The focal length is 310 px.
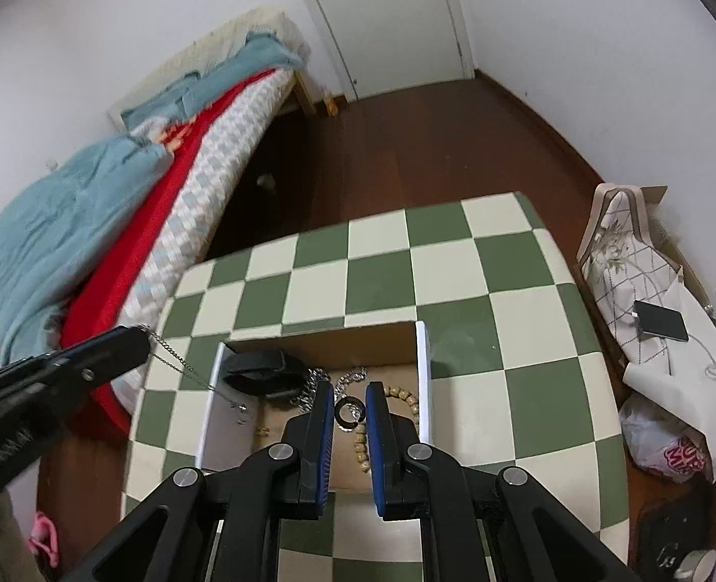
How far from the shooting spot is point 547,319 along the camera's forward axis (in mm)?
253

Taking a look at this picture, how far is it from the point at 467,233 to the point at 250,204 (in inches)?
50.91

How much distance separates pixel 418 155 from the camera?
1.245m

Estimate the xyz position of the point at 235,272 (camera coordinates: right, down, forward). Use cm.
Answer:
(-17.5, -2.8, 42.4)

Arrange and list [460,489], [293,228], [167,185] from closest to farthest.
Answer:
[460,489] < [167,185] < [293,228]

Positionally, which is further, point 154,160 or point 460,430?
point 154,160

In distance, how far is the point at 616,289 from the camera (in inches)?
17.98

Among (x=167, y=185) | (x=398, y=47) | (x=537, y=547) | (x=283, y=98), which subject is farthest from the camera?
(x=398, y=47)

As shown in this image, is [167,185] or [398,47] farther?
[398,47]

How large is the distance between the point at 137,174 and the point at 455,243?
0.801 m

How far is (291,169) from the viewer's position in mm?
1486

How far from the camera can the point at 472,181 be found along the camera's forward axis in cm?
105.4

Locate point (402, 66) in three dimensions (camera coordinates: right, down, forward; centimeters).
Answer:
(30.0, -149.6, 166.5)

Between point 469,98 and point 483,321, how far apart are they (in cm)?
177.7

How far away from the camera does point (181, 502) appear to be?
4.8 centimetres

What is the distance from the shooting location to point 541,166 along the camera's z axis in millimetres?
1012

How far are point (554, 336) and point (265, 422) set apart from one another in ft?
0.934

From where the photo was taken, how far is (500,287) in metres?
0.288

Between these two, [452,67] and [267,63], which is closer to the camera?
[267,63]

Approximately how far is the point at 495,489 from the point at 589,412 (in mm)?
214

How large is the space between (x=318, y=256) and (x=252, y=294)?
9.8 centimetres

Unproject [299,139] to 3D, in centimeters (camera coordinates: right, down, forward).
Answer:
(-34.0, -91.1, 170.1)

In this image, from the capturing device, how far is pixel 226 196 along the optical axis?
71.0 centimetres
